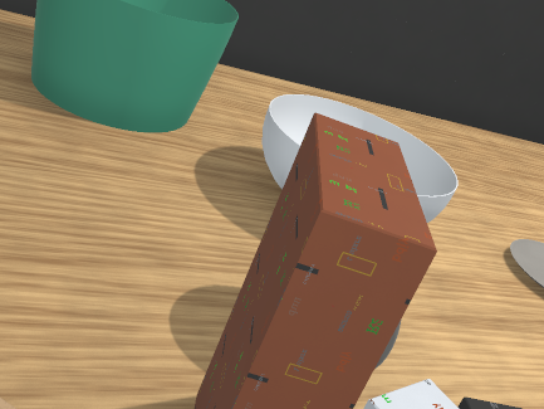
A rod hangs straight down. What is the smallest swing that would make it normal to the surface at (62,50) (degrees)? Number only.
83
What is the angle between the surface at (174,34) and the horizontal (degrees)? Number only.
86
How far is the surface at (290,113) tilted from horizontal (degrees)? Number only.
79
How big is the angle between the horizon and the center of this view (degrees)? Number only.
26
